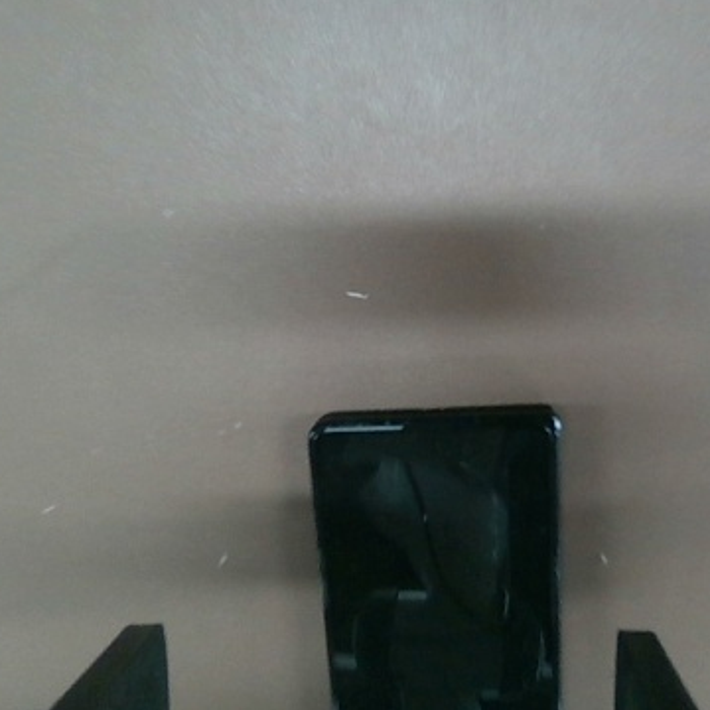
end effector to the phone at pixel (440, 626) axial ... 2 in
